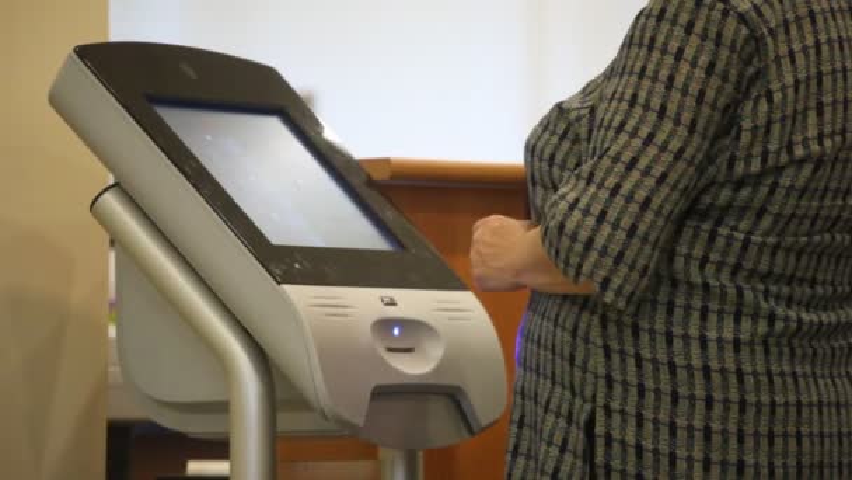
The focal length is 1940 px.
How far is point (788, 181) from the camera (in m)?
1.72
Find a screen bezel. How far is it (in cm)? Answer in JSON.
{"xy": [276, 98], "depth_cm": 196.0}
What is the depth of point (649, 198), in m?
1.70
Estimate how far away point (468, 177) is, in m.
2.21
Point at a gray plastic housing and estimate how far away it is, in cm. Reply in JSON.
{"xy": [286, 319], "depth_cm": 168.4}
